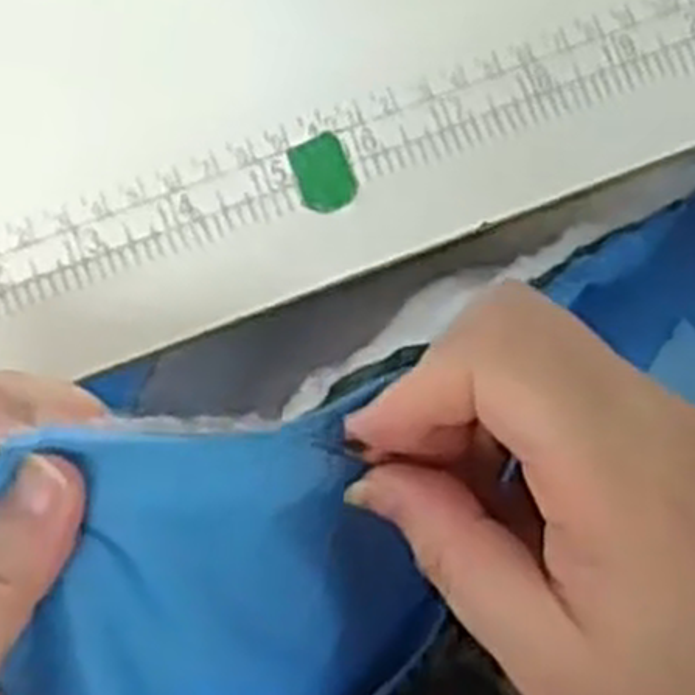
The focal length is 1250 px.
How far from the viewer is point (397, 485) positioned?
10.77 inches

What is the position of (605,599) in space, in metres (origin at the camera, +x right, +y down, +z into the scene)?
(0.049, 0.046, 0.241)

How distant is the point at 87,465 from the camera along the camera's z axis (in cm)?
25.6

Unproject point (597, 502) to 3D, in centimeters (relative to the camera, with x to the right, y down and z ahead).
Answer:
(4.7, 2.8, 23.7)

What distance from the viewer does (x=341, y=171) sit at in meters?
0.331

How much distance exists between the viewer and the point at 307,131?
0.331 metres

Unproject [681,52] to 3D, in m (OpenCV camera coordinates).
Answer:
(0.093, -0.082, 0.334)

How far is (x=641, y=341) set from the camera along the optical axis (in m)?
0.478

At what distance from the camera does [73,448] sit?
0.831 ft

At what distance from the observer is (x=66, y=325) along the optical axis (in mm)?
329

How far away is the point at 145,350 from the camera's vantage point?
33.1 cm

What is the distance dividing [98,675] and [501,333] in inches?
4.16

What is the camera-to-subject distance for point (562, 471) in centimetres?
24.0
